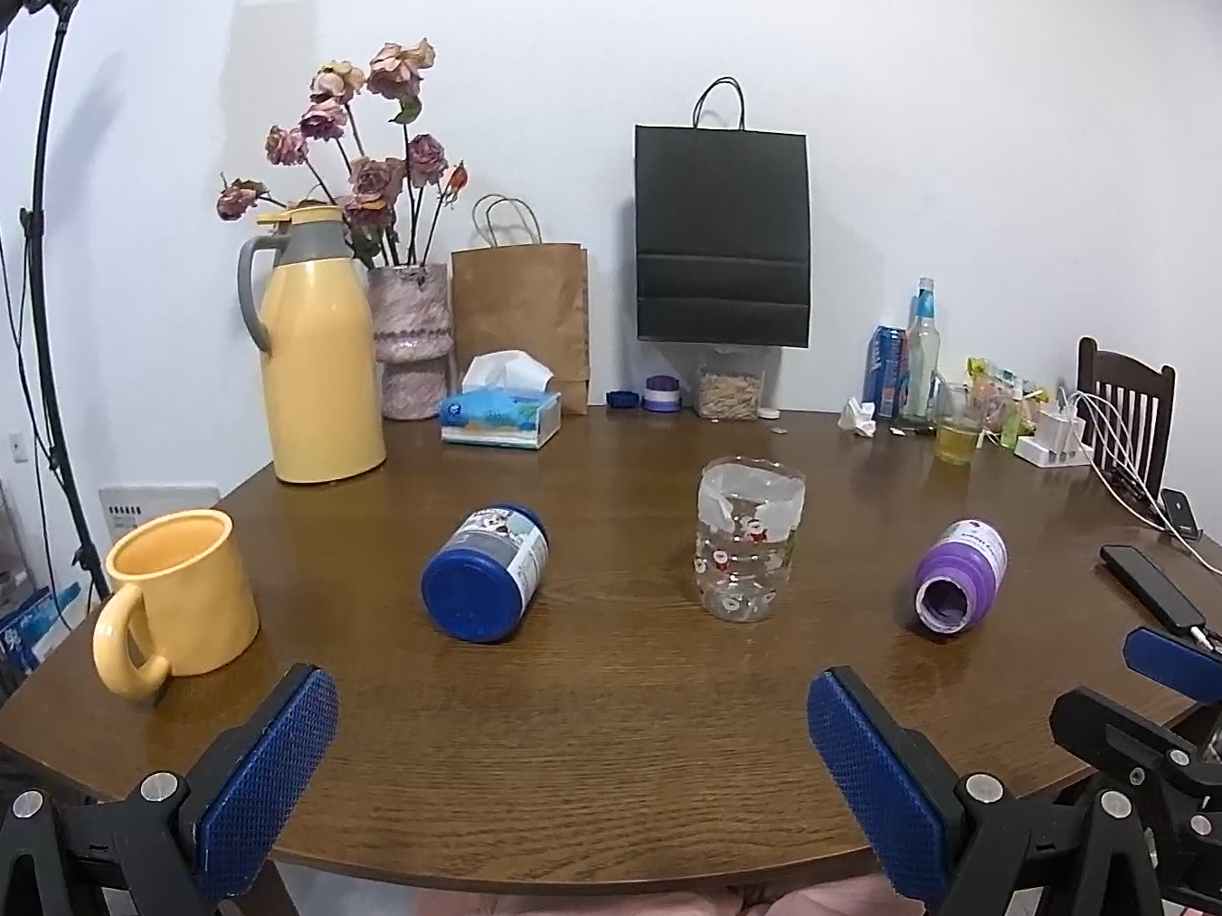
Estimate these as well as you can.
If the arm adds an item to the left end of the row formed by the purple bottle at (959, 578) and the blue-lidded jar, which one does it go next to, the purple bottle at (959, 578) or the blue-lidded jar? the blue-lidded jar
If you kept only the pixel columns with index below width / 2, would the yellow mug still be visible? yes
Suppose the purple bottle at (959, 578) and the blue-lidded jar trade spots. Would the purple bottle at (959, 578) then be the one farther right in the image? no
